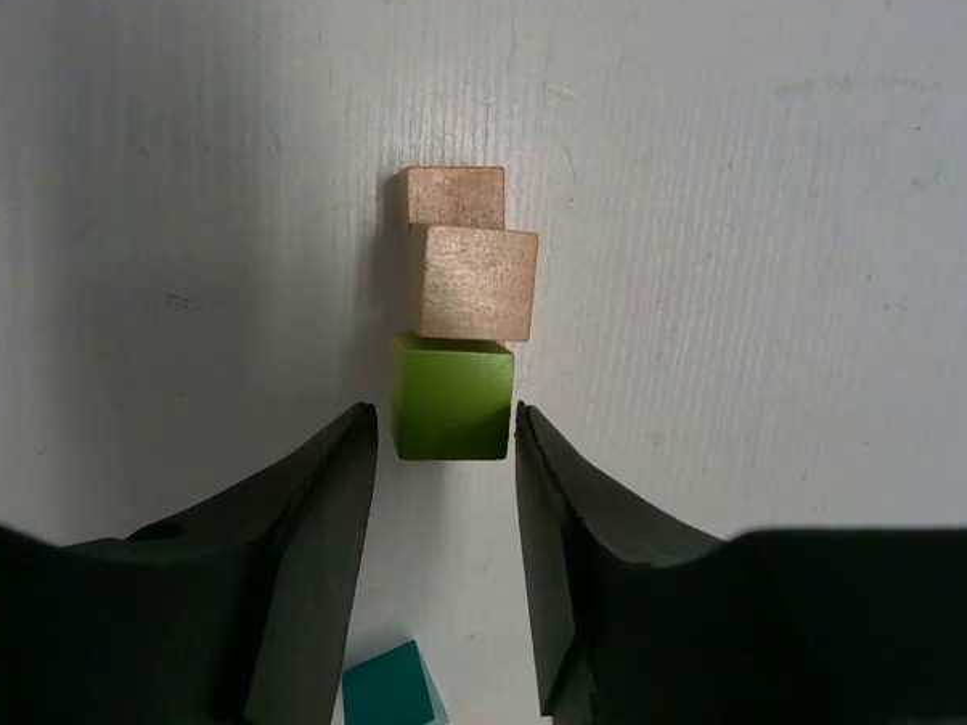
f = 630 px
sideways move to the teal block near (386, 692) ... Left: 19 mm.
sideways move to the lime-green cube near (455, 383) ... Right: 3 mm.
